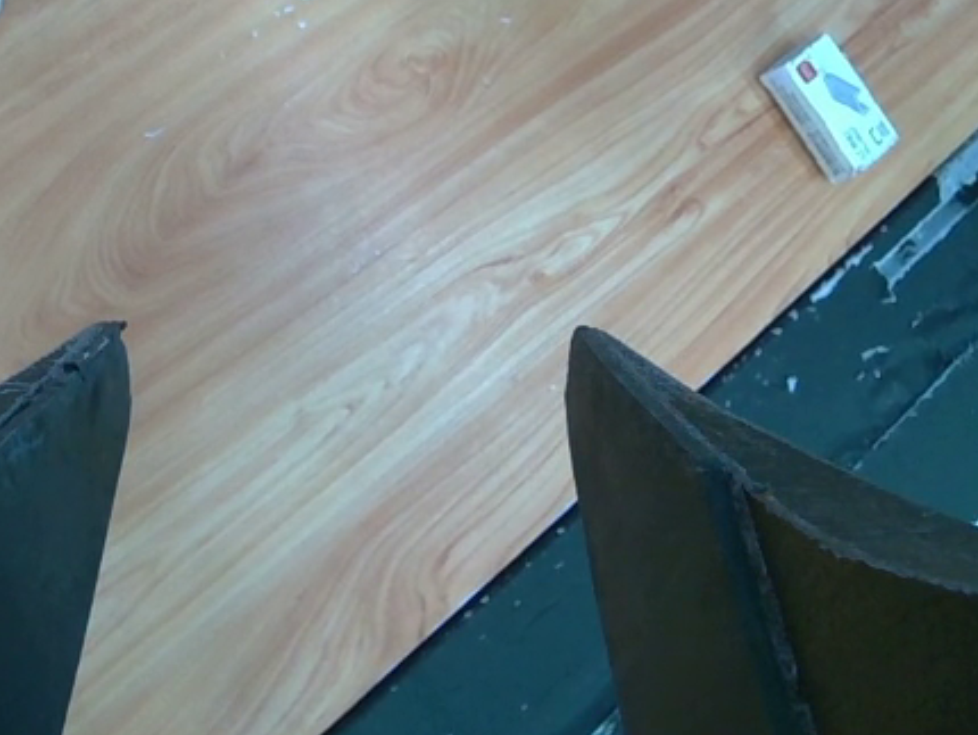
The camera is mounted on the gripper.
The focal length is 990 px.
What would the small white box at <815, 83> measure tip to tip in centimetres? The overall length of the small white box at <815, 83> works out to 5.5 centimetres.
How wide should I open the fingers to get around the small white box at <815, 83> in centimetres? The width across the small white box at <815, 83> works out to 3.2 centimetres.
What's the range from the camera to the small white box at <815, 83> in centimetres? Measured from the camera, the small white box at <815, 83> is 39.6 centimetres away.
